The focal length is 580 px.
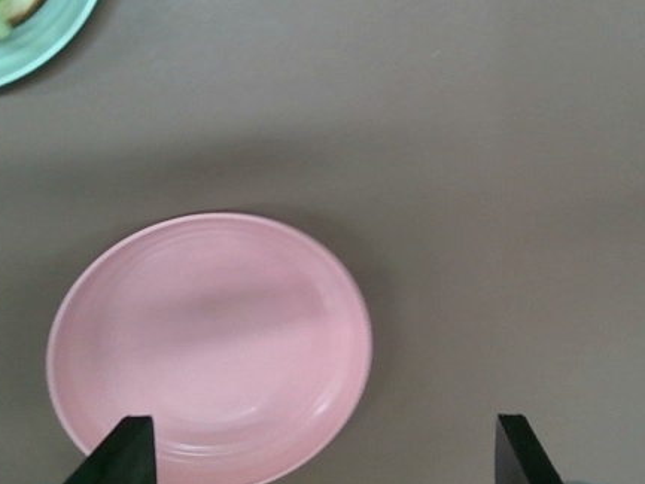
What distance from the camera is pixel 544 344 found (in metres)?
0.45

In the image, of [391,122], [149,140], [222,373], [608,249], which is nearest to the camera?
[149,140]

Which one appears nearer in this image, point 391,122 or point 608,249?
point 391,122

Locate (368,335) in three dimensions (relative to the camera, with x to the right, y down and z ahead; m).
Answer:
(0.032, 0.063, 0.392)

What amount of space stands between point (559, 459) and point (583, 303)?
5.64 inches

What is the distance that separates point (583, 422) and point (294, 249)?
30.0 centimetres

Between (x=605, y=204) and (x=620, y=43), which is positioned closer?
(x=620, y=43)

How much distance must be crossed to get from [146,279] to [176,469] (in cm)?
13.6

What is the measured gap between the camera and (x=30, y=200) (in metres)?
0.35

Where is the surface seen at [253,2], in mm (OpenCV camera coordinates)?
(-41, -143, 340)

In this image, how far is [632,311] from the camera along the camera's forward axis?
0.46 meters

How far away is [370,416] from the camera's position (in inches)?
17.36

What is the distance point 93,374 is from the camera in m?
0.38

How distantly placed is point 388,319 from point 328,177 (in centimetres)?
11.4

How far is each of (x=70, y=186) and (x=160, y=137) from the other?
60 mm

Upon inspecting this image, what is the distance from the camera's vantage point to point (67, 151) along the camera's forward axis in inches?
13.67

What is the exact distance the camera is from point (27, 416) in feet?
1.28

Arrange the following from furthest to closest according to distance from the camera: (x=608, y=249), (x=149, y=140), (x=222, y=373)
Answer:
(x=608, y=249) > (x=222, y=373) > (x=149, y=140)

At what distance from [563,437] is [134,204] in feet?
1.28

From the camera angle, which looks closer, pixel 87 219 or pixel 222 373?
pixel 87 219

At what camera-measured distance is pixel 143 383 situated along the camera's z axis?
39.6 cm

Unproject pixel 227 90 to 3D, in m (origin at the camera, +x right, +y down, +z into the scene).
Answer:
(-0.058, -0.093, 0.353)

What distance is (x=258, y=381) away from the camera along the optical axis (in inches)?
16.18
